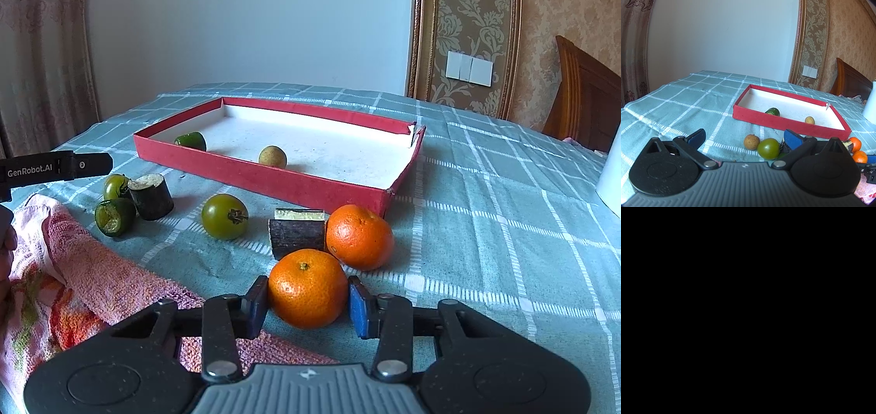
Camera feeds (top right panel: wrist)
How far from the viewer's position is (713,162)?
62mm

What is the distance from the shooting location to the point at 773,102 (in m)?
0.382

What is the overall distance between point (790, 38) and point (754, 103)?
77.4 cm

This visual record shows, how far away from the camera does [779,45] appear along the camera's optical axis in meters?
0.839

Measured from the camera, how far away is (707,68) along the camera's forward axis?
861 mm

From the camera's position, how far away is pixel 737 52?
0.844 metres

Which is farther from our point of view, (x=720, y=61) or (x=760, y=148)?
(x=720, y=61)

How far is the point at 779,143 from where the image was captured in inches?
6.59

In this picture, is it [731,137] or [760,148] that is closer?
[760,148]

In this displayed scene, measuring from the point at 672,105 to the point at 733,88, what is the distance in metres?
0.244

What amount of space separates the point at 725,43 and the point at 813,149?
0.888 metres

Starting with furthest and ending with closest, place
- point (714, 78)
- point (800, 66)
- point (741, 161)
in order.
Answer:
point (800, 66) > point (714, 78) > point (741, 161)

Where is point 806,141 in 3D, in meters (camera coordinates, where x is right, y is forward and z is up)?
(0.051, 0.086, -0.034)

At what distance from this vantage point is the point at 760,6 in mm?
706

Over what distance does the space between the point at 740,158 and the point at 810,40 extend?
1.048 meters

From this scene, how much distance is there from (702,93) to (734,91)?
11.8 cm

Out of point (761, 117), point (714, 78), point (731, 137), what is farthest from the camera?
point (714, 78)

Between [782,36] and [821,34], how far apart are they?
1.348ft

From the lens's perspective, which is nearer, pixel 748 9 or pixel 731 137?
pixel 731 137

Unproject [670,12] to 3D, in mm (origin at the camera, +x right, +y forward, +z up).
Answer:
(-598, 604, 711)

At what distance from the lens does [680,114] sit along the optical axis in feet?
0.792

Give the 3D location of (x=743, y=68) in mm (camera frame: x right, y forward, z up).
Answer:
(-10, 897, 249)

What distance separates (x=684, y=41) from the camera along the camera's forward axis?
0.746m
